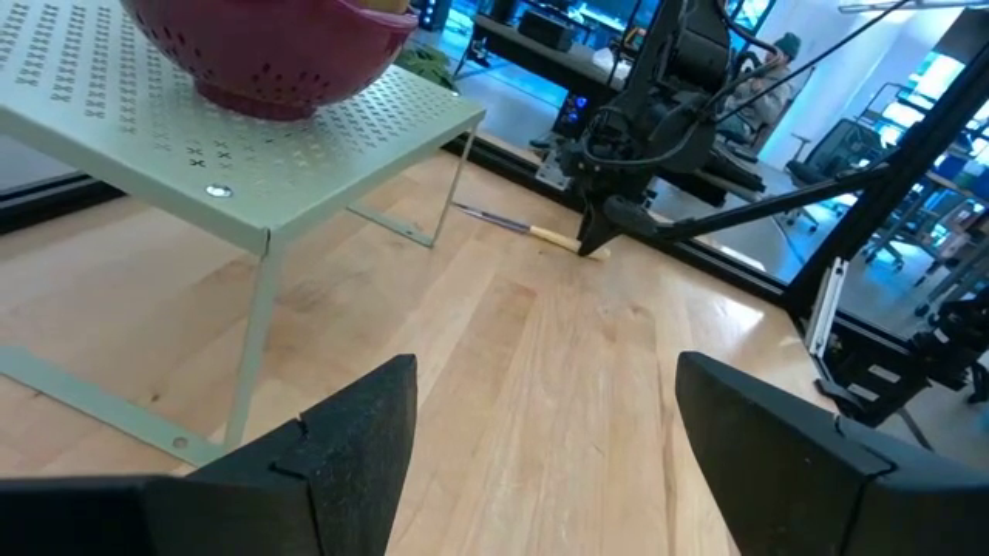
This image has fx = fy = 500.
To aim the TCP right at the purple bowl at <280, 56>, is that up or down in the image?
Answer: up
If the gripper were to line up with the purple bowl at <280, 56>, would it shift left or right?
Answer: left
What is the projected distance from the fingertips to the purple bowl at <280, 56> along the approach direction? (in inches) Just the number.
Answer: 5.6
